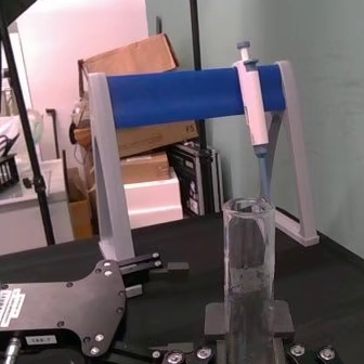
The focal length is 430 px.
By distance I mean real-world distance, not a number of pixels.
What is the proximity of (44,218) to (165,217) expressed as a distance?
0.695m

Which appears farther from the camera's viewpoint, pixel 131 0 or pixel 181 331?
pixel 131 0

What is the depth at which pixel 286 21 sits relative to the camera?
3.744 ft

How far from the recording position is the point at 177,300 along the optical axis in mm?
541

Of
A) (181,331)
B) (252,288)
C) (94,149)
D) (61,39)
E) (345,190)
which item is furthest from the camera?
(61,39)

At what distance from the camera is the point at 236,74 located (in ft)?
1.979

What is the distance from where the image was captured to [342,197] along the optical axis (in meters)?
1.051

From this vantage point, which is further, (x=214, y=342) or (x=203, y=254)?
(x=203, y=254)

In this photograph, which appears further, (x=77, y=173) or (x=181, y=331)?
(x=77, y=173)

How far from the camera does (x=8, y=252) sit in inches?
47.43

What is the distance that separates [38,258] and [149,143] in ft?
3.954

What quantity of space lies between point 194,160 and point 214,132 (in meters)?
0.198

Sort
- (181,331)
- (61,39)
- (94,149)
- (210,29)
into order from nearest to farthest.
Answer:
(181,331)
(94,149)
(210,29)
(61,39)

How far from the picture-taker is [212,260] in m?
0.629

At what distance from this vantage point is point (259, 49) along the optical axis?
1.316 metres

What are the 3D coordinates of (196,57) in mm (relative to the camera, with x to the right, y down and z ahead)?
(38, -322, 1085)

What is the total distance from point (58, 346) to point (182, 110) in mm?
344

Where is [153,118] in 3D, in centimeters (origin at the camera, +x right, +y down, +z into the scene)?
(-3.7, -8.4, 56.7)

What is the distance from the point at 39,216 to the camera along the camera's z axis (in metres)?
1.188

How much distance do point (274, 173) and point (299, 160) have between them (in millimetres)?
732

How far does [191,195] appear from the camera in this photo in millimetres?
1795

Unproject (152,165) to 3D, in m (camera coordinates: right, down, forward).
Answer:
(-0.119, -0.070, 1.775)

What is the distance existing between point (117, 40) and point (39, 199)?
5.535 feet
